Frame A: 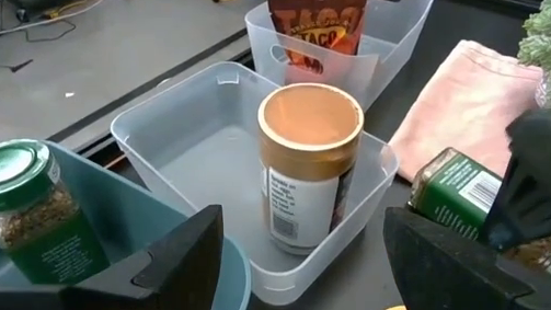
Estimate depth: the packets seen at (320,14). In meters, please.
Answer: 0.302
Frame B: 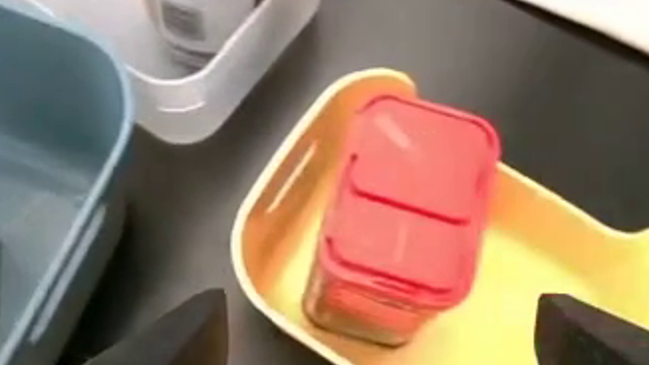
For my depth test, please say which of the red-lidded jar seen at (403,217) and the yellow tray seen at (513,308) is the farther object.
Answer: yellow tray
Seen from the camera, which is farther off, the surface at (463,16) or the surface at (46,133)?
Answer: surface at (463,16)
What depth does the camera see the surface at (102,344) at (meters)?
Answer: 0.250
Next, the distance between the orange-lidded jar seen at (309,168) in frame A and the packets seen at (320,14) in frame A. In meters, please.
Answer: 0.170
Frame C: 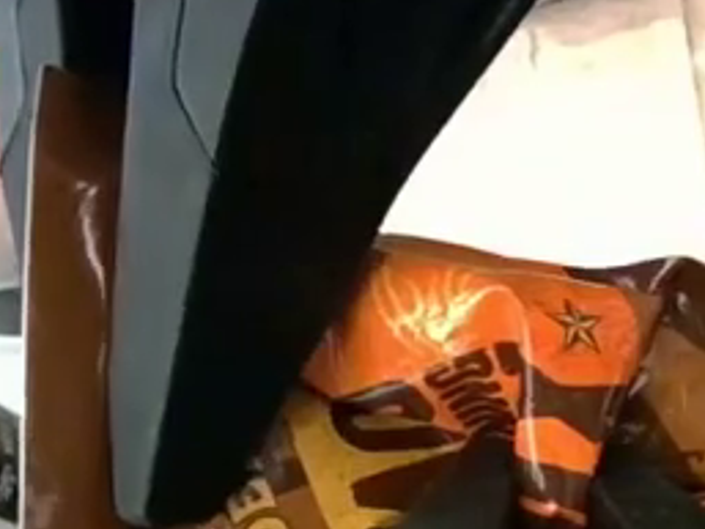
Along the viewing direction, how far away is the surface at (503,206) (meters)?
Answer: 0.341
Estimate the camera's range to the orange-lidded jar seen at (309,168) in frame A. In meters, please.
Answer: 0.188
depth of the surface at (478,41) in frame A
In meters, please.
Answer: 0.475
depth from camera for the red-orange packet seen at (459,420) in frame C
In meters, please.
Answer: 0.099
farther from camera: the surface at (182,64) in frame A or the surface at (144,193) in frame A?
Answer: surface at (182,64) in frame A
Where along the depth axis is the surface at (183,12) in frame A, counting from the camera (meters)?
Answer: 2.457
